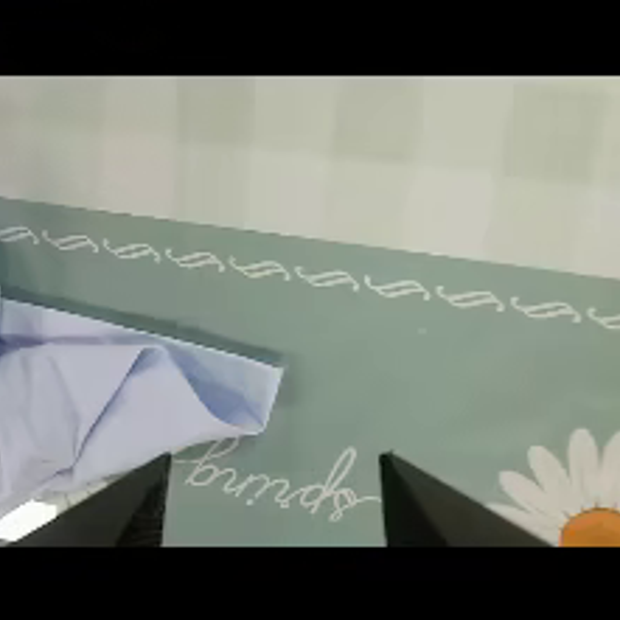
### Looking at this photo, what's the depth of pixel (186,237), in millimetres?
342 millimetres.

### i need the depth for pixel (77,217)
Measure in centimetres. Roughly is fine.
35 centimetres.

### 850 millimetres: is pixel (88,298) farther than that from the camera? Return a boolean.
False

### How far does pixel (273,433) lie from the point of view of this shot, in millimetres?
358 millimetres.

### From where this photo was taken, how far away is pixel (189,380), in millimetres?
356 millimetres.

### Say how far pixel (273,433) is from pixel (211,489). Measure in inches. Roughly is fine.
2 inches.

